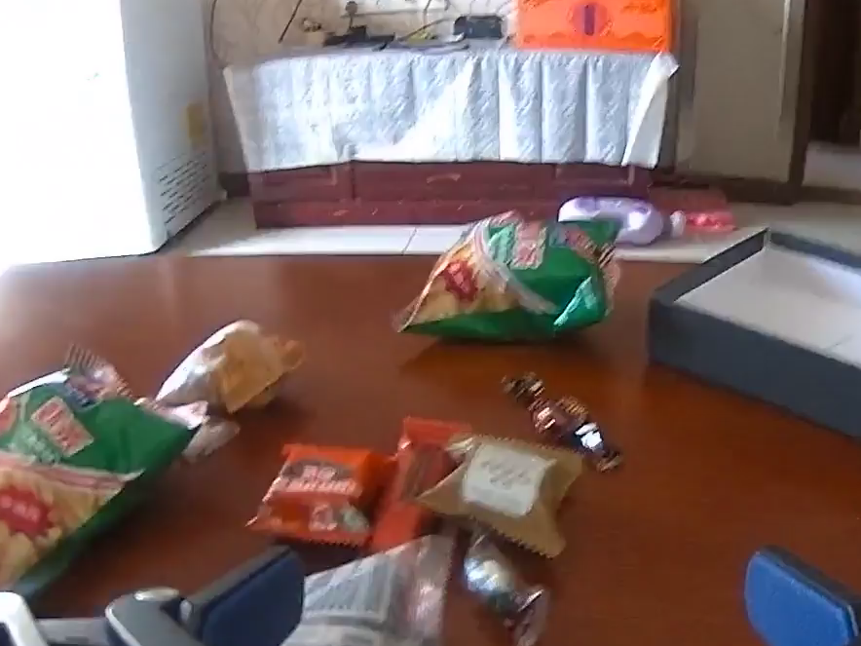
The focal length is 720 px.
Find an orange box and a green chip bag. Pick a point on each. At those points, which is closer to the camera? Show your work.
Orange box: pixel (603, 22), depth ≈ 172.1 cm
Green chip bag: pixel (516, 278), depth ≈ 42.2 cm
Depths: 42.2 < 172.1
Closer to the camera: green chip bag
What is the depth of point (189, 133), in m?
2.02
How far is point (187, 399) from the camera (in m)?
0.37
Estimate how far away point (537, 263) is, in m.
0.42
